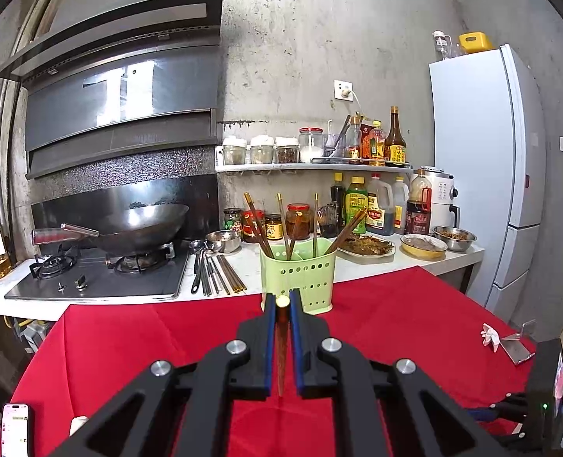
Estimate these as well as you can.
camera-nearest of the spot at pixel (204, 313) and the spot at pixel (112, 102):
the spot at pixel (204, 313)
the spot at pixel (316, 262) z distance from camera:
43.1 centimeters
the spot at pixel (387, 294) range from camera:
51.7 centimeters
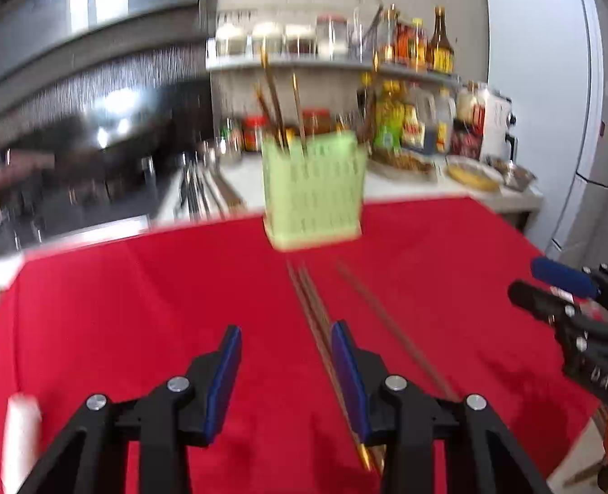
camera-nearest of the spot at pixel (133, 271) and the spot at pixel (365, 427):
the spot at pixel (365, 427)
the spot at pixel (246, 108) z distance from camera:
75.7 centimeters
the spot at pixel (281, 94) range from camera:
75.8 centimeters
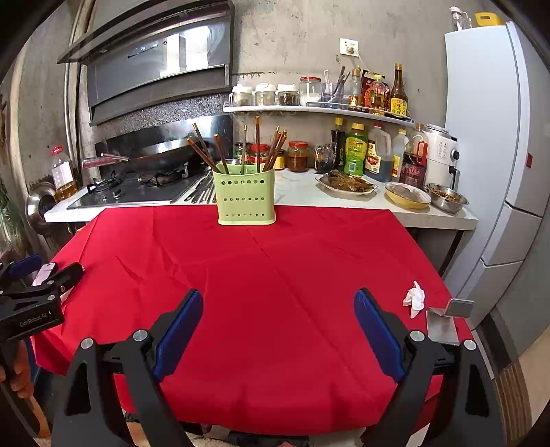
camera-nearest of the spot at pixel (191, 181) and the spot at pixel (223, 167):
the spot at pixel (223, 167)
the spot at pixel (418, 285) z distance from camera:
30.0 centimeters
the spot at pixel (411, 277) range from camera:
34.9 centimeters
